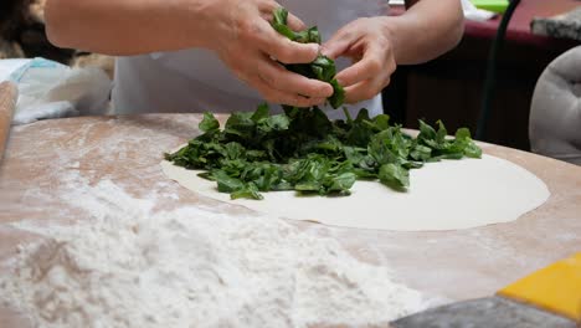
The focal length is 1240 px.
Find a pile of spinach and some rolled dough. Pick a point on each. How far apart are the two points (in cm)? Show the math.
Pile of spinach: at (312, 152), depth ≈ 152.0 cm
Rolled dough: at (411, 208), depth ≈ 137.1 cm
Offset in the image plane ≈ 12.5 cm
Depth offset = 152.0 - 137.1 = 14.9 cm
Distance = √(offset in the image plane² + depth offset²) = √(12.5² + 14.9²) = 19.4 cm
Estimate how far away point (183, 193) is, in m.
1.396
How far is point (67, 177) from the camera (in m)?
1.432
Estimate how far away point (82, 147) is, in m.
1.556
